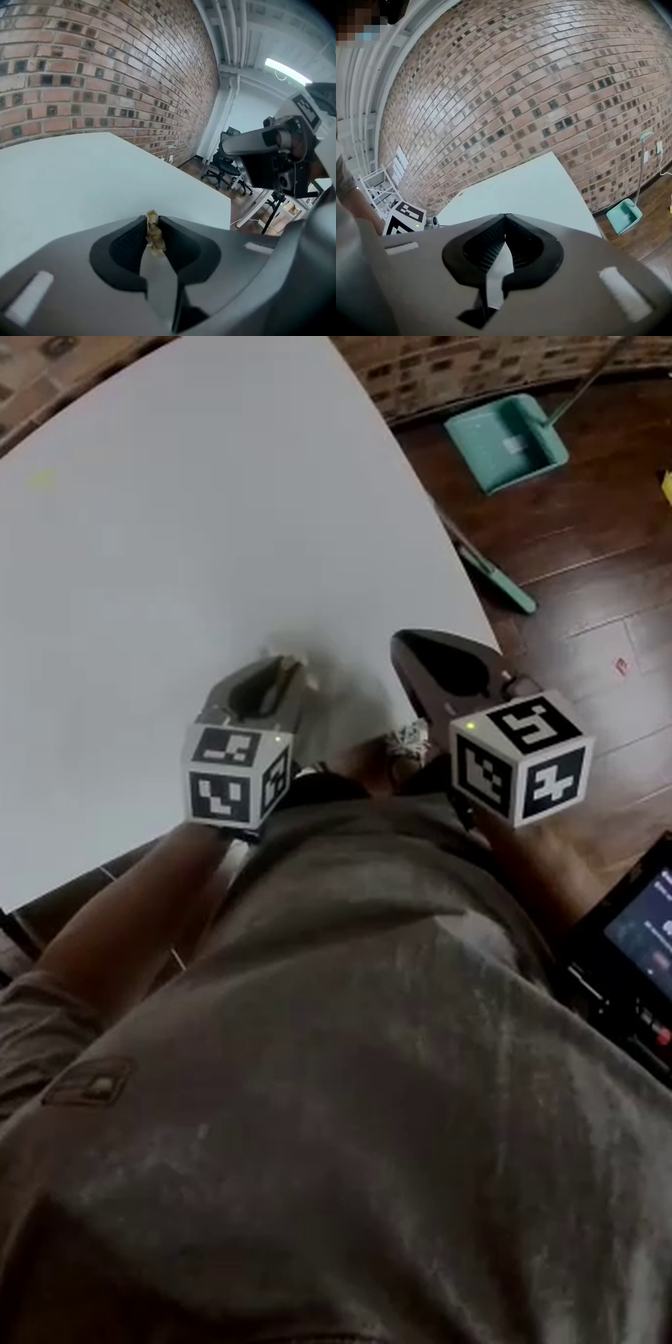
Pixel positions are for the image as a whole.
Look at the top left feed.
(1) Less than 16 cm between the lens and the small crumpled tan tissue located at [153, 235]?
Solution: Yes
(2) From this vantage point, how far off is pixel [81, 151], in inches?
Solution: 8.7
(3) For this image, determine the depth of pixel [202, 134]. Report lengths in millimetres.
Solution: 2666
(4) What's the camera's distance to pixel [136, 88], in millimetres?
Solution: 462
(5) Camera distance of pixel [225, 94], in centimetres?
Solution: 222.3
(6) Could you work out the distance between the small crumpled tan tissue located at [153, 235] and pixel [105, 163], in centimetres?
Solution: 20.6
